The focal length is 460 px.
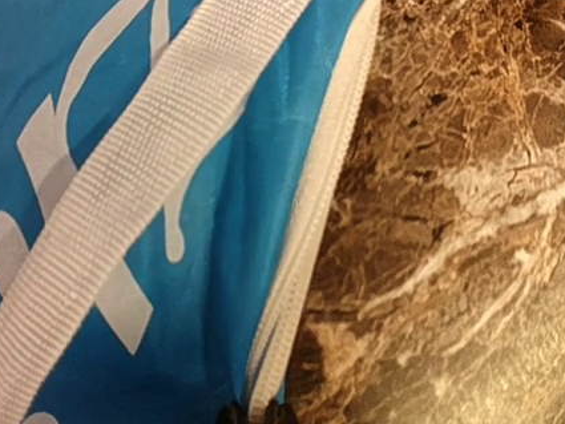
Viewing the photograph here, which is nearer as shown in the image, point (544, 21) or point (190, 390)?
point (190, 390)

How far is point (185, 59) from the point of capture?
0.094 m

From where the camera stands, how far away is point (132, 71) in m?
0.096

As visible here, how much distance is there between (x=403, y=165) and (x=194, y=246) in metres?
0.055

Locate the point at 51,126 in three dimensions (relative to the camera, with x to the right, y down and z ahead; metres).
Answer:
(-0.054, -0.019, 0.096)

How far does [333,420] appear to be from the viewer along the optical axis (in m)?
0.106

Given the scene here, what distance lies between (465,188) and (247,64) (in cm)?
6.3

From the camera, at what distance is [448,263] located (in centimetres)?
11.0

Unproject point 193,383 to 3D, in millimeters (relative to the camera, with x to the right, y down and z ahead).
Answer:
(-19, 38, 94)

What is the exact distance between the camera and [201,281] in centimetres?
9.4

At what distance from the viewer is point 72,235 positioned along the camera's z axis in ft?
0.298

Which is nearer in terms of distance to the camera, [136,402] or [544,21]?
[136,402]

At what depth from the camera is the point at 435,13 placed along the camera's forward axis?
0.375ft

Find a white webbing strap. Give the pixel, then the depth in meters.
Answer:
(138, 193), 0.092 meters

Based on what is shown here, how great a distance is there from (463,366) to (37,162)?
117mm

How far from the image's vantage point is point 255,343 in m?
0.090

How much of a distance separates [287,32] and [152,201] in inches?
1.83
